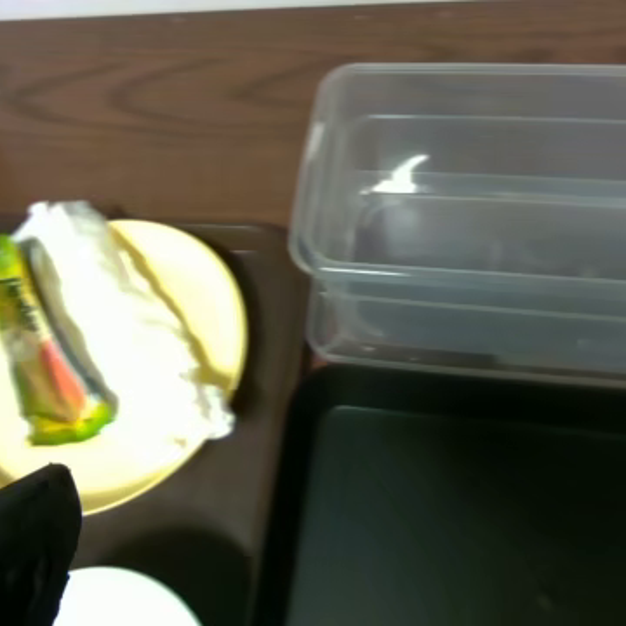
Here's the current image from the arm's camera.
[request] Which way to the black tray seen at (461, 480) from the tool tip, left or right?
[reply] right
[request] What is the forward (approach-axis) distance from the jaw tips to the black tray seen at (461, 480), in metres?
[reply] 0.163
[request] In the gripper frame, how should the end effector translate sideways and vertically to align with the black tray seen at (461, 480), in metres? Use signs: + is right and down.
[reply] 0.058, 0.134
